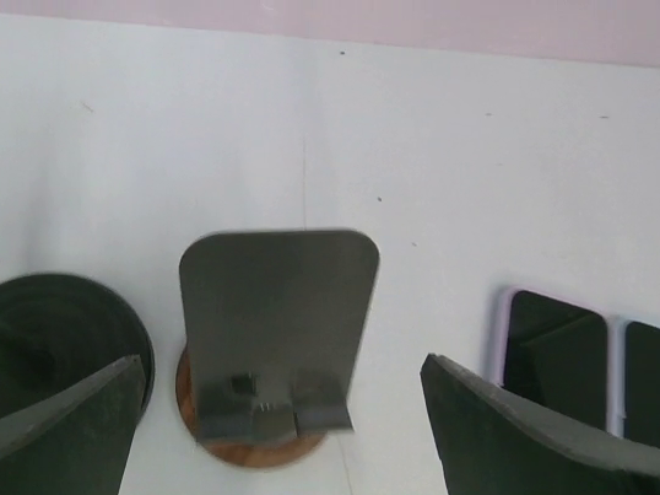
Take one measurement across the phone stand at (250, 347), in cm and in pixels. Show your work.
True span: about 6.9 cm
Edge pixels: (185, 345), (358, 351)
Span in the image = sqrt((358 - 185)^2 + (351 - 345)^2) = 173 px
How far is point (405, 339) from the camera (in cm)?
29.6
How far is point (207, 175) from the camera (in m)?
0.315
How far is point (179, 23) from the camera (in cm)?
34.8
